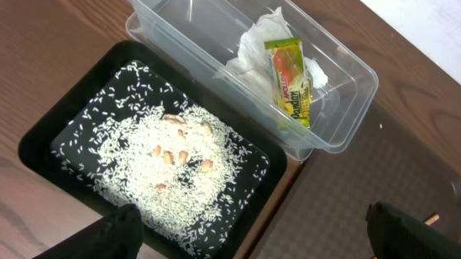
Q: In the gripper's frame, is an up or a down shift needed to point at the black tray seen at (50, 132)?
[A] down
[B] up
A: [A] down
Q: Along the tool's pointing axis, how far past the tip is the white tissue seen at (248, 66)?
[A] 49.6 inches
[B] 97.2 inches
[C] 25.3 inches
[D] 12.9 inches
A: [D] 12.9 inches
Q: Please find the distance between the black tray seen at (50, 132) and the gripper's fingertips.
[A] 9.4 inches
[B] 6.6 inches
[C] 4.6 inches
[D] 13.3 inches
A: [D] 13.3 inches
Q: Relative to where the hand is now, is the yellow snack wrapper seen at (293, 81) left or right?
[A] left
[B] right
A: [B] right
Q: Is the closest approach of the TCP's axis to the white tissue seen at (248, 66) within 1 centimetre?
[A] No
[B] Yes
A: [A] No
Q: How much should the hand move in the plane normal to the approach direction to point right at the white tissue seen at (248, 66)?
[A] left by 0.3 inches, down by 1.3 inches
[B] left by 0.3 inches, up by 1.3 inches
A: [A] left by 0.3 inches, down by 1.3 inches
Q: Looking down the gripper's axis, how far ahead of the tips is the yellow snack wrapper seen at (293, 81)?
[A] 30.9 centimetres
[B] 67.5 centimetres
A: [A] 30.9 centimetres
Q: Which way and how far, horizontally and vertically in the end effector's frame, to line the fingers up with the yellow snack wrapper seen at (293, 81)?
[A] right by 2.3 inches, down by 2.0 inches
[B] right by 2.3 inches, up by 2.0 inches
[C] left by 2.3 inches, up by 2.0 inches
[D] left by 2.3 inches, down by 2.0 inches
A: [A] right by 2.3 inches, down by 2.0 inches
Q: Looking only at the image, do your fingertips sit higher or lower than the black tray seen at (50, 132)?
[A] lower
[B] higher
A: [A] lower
